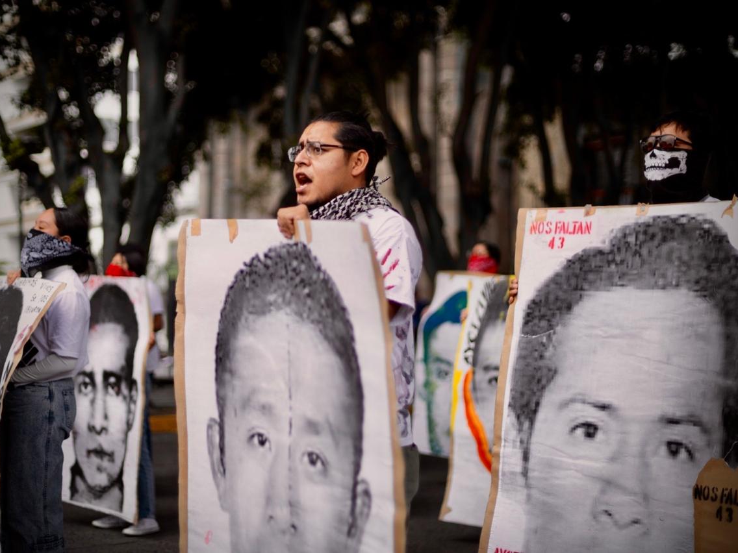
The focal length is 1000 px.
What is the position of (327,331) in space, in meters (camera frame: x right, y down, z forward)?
(-0.11, 0.15, 2.70)

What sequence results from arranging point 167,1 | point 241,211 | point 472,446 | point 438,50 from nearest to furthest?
1. point 472,446
2. point 167,1
3. point 438,50
4. point 241,211

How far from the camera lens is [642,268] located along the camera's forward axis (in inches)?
130

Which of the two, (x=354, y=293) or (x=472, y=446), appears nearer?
(x=354, y=293)

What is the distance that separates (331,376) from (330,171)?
693 millimetres

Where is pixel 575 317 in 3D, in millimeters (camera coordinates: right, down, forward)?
(698, 138, 3413)

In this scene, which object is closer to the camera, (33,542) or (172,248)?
(33,542)

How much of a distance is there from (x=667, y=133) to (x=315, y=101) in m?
14.2

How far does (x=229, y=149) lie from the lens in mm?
33216

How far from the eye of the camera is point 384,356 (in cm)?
255

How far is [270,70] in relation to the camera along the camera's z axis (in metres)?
14.8

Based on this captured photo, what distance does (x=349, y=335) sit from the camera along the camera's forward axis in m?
2.64

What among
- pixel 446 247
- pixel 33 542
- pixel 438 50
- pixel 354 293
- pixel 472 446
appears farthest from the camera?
pixel 438 50

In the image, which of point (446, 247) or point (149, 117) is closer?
point (149, 117)

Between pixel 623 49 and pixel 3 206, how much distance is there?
8.25 metres

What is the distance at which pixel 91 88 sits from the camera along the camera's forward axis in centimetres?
1151

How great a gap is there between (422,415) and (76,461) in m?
2.55

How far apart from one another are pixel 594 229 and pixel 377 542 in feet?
4.66

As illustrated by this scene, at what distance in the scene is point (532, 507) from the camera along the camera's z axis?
334 cm

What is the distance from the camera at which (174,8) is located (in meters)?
9.47

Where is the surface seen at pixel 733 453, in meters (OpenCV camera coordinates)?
(1.12, 0.54, 3.11)

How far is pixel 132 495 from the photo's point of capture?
19.1 feet

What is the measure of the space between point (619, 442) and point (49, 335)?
7.35ft
